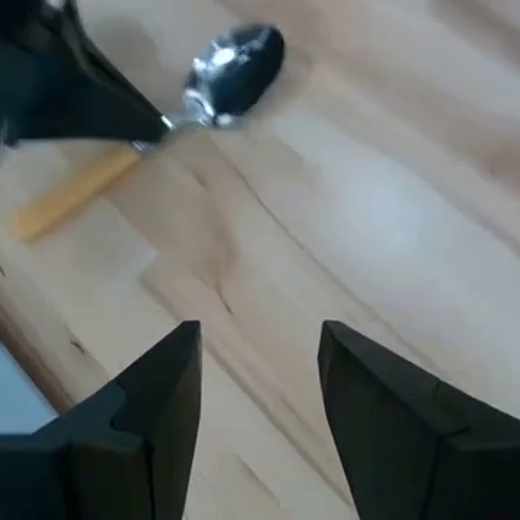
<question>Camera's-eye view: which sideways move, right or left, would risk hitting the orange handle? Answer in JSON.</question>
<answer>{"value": "left"}</answer>
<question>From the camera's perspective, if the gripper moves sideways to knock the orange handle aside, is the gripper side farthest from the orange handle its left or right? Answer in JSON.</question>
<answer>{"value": "right"}</answer>
